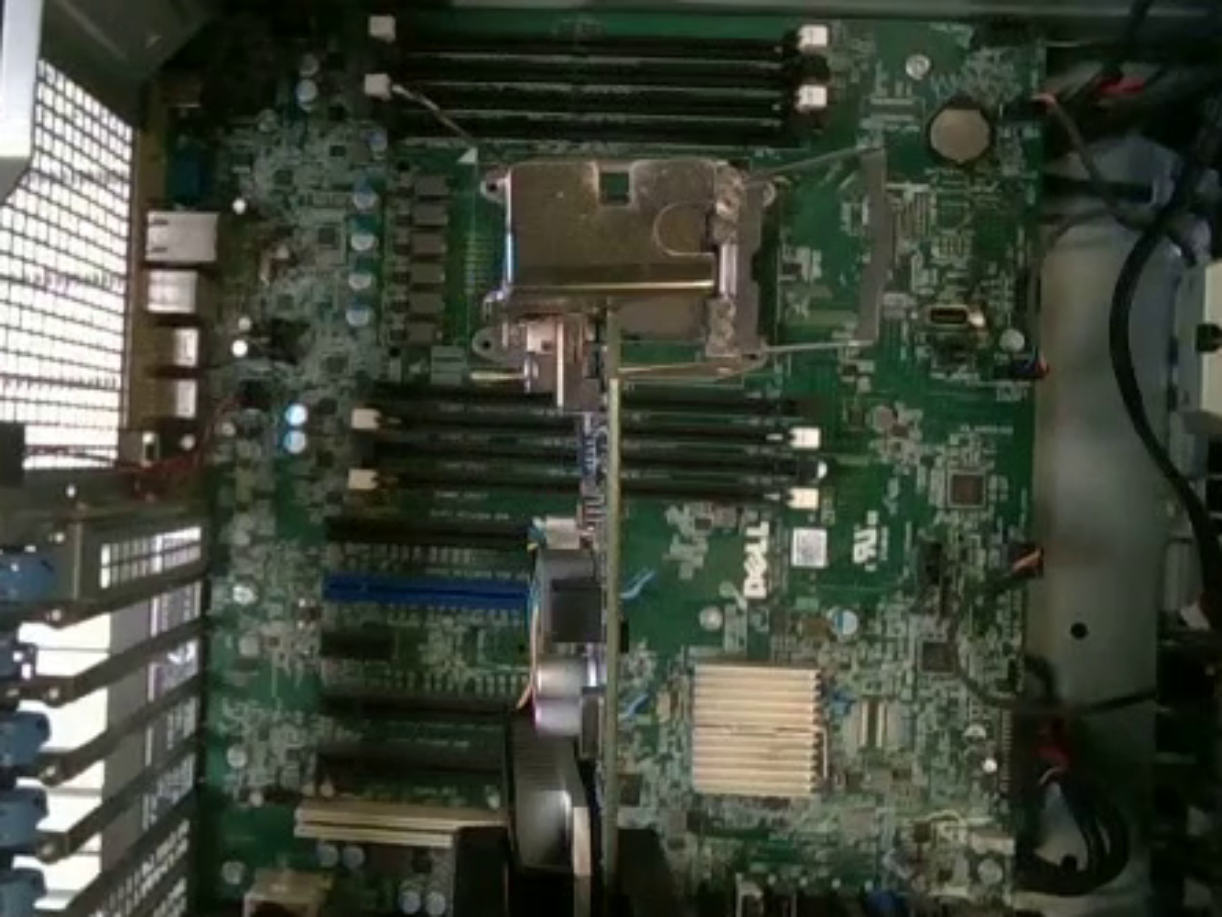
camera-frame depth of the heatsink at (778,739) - 371 mm
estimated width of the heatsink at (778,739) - 44 mm
